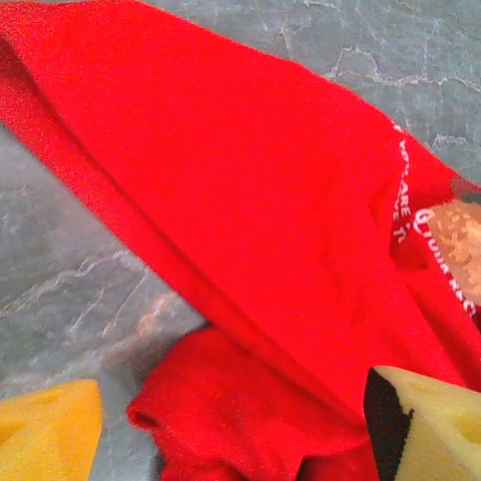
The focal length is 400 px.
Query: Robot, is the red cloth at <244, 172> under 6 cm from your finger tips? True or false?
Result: False
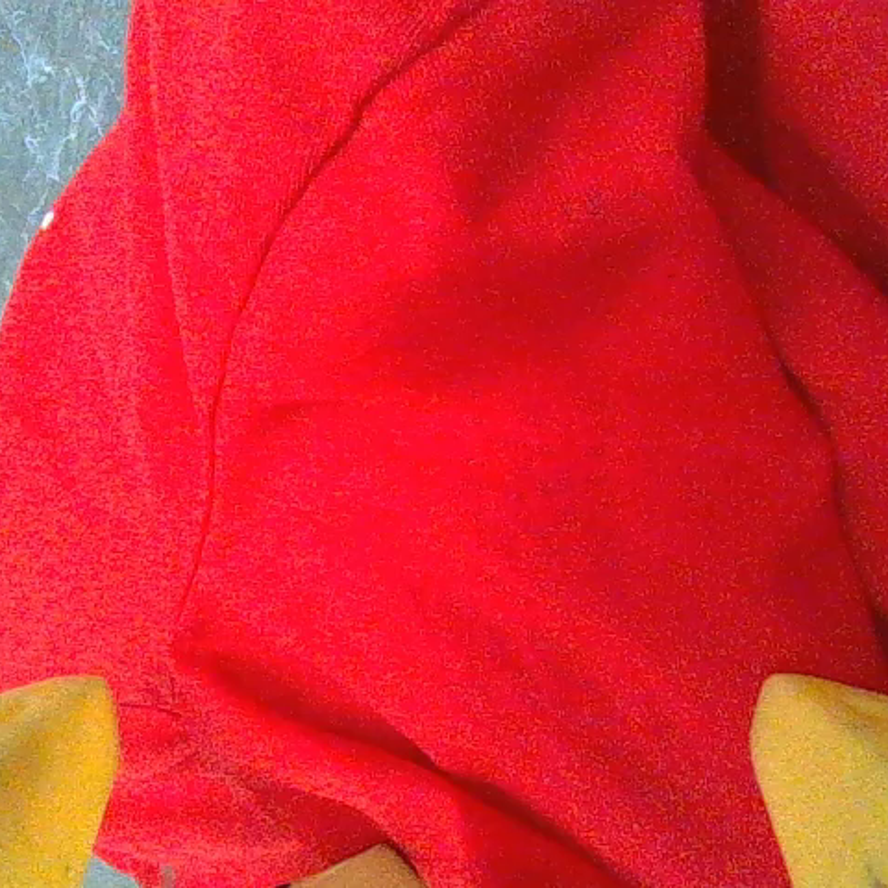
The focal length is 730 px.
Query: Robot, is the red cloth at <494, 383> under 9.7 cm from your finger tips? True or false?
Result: True
